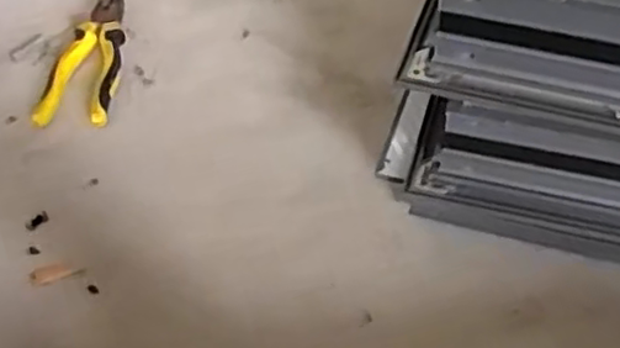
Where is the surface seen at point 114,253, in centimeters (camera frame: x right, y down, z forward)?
(-16.0, 6.5, 64.7)

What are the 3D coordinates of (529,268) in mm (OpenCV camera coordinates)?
(168, 72, 594)

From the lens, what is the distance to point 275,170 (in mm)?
694

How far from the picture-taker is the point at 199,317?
604mm

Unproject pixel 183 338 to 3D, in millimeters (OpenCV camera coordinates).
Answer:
(-95, 123, 594)

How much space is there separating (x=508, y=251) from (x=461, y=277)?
0.042 meters

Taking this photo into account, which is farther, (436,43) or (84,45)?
(84,45)

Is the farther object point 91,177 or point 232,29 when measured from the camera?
point 232,29

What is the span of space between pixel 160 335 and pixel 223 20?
1.203ft

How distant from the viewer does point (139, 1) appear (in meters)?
0.856

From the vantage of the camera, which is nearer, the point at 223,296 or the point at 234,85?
the point at 223,296

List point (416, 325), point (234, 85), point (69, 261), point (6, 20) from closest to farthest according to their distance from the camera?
point (416, 325) < point (69, 261) < point (234, 85) < point (6, 20)

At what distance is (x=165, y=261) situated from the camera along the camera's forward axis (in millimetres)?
639

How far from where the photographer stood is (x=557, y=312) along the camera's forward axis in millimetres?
577

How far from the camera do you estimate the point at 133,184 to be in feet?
2.266

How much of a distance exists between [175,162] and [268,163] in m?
0.083

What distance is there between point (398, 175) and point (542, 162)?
104 millimetres

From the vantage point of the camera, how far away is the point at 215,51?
79.9 cm

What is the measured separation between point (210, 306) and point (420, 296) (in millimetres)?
163

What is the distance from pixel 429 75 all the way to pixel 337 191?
7.01 inches

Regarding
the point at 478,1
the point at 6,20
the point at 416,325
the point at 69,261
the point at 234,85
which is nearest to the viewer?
the point at 478,1

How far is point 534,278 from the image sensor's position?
1.935 ft

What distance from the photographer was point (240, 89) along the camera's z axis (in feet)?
2.498
